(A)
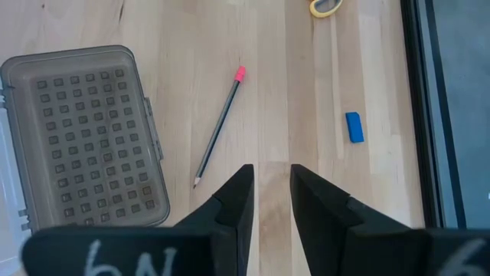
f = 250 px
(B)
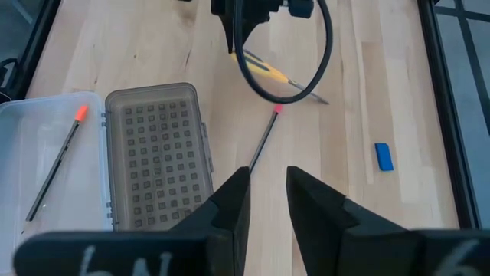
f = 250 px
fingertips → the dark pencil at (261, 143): 298 millimeters
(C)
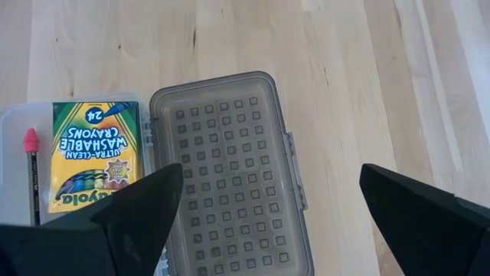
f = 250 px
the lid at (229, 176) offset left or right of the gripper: 27 millimeters left
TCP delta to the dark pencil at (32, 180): 224 millimeters left, 71 millimeters down, 120 millimeters forward
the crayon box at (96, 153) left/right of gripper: left
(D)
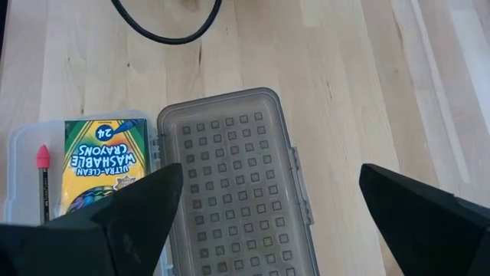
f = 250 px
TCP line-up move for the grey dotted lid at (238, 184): 17 millimeters left, 88 millimeters down
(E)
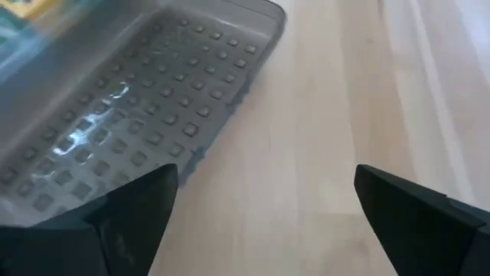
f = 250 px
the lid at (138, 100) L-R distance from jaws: 90 millimeters left
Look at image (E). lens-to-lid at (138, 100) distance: 188 millimeters
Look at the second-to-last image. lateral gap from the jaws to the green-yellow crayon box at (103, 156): 140 millimeters left
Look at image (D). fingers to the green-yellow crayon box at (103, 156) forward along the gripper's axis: 110 millimeters
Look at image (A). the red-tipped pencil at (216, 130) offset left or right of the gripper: 47 millimeters left
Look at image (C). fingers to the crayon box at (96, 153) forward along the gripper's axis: 104 millimeters
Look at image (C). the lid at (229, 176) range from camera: 270 millimeters
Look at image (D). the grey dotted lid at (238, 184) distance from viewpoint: 274 millimeters
